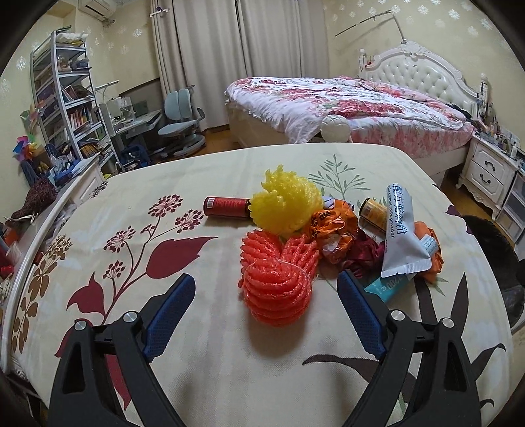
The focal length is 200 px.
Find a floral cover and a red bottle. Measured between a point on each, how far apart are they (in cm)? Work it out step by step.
Floral cover: at (344, 105), depth ≈ 62.1 cm
Red bottle: at (224, 207), depth ≈ 21.8 cm
Difference across the image ≈ 54.0 cm
Depth difference = 62.1 - 21.8 = 40.3 cm
Straight-line distance = √(difference across the image² + depth difference²) = √(54.0² + 40.3²) = 67.4 cm
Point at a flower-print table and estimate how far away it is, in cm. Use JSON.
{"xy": [203, 357], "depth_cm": 12.0}
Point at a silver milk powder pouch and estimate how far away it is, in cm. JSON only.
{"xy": [401, 236], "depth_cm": 13.3}
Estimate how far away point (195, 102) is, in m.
2.265
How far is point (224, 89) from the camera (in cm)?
227.9
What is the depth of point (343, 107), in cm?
60.1
